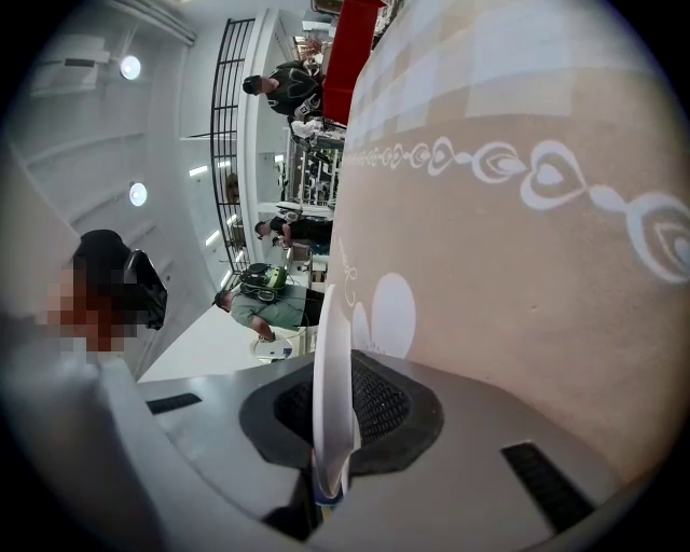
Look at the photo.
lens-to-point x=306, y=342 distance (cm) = 212.3
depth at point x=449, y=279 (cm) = 6.3
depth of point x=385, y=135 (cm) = 11.8
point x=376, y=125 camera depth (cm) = 13.6
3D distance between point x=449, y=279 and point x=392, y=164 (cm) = 9.6
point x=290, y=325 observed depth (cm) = 138.9
